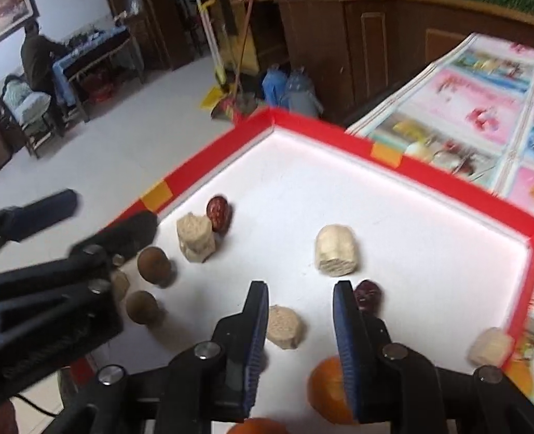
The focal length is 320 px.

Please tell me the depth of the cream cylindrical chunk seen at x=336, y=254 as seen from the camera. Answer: I'd estimate 18 cm.
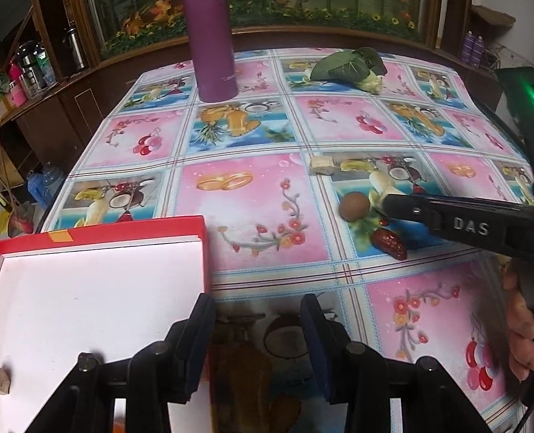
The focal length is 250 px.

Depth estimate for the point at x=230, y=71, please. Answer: It's roughly 33 cm from the lens.
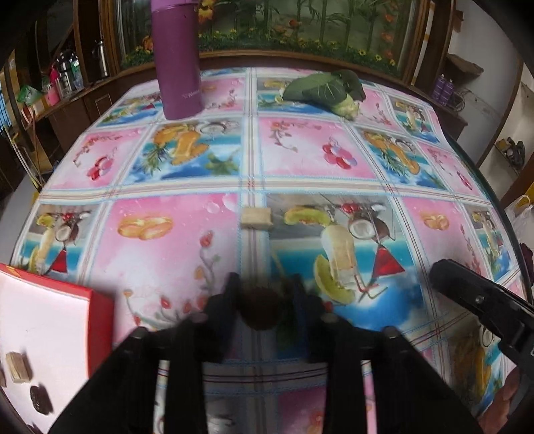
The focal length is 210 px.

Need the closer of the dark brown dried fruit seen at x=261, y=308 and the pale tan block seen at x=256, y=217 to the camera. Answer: The dark brown dried fruit is closer to the camera.
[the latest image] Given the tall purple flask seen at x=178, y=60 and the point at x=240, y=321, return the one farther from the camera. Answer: The tall purple flask seen at x=178, y=60 is more distant.
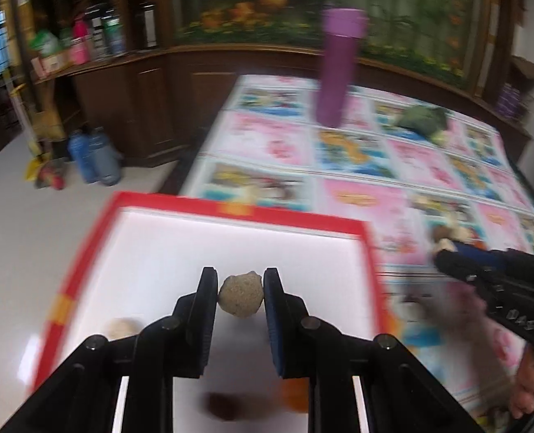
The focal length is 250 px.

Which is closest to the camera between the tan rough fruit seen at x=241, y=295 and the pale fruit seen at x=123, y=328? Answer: The tan rough fruit is closer.
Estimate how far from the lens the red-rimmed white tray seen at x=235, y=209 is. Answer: Somewhere near 24 cm.
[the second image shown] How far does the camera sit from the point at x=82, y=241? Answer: The camera is 17 cm from the point at x=82, y=241.
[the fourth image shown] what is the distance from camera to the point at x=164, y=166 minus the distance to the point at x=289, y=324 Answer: Something like 145 cm.
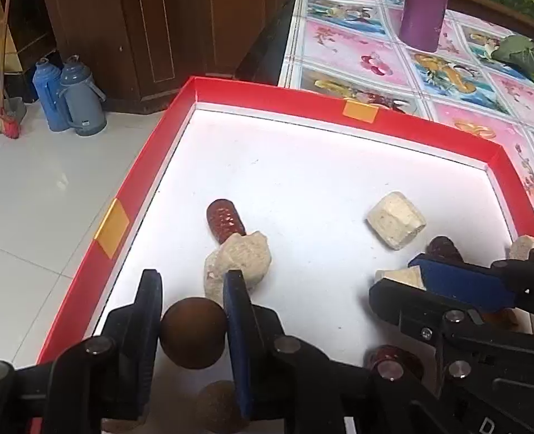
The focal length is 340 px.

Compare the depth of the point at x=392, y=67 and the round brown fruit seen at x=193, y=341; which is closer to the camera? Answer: Looks like the round brown fruit seen at x=193, y=341.
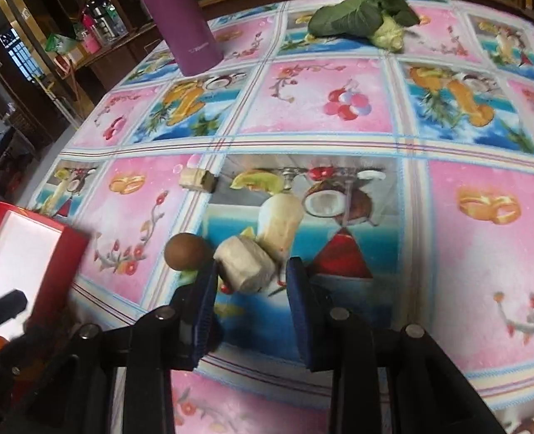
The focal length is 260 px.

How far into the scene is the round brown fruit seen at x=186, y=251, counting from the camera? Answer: It's roughly 14 cm from the lens.
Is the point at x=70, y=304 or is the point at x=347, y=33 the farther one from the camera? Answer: Farther: the point at x=347, y=33
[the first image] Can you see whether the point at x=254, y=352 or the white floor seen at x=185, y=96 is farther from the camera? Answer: The white floor seen at x=185, y=96 is more distant.
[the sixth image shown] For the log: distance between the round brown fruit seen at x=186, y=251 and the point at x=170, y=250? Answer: 1 cm
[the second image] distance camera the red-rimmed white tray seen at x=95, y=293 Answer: I'd say 16 cm.
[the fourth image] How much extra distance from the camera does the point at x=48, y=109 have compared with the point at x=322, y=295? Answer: Estimated 98 cm.
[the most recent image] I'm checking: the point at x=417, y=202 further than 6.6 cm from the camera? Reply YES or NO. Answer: YES
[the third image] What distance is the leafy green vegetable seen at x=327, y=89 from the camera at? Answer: Depth: 26 cm.
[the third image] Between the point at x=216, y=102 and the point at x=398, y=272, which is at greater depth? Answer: I'd go with the point at x=216, y=102.
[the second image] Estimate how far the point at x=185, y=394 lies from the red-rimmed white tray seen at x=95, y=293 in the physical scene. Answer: Close to 14 cm.
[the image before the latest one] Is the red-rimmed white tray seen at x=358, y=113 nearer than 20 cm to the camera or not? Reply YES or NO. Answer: NO
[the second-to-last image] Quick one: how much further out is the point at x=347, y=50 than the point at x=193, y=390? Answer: Approximately 24 cm.
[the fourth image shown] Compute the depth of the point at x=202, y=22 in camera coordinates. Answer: Somewhere near 103 cm.
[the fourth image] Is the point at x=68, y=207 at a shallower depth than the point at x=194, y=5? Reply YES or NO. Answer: NO
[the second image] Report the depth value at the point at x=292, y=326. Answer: I'd estimate 15 cm.
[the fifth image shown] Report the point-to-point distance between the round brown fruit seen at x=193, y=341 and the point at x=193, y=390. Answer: approx 4 cm
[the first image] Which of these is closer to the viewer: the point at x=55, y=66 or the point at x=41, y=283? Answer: I'd say the point at x=41, y=283.
